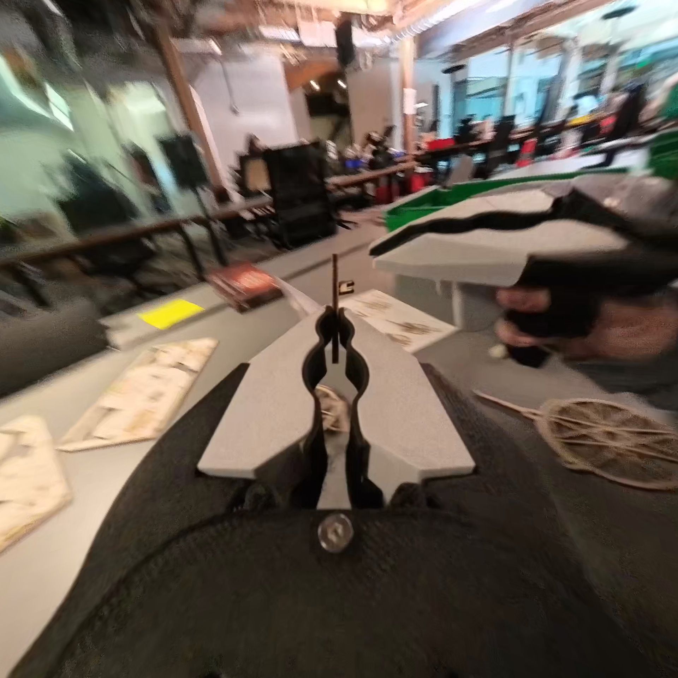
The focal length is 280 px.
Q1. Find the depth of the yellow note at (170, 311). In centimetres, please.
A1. About 51.4 centimetres from the camera.

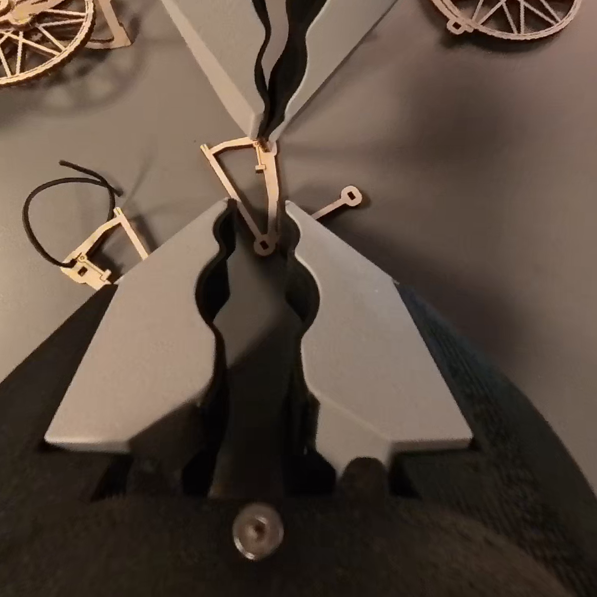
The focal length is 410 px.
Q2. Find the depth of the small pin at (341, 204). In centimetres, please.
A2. About 15.1 centimetres from the camera.

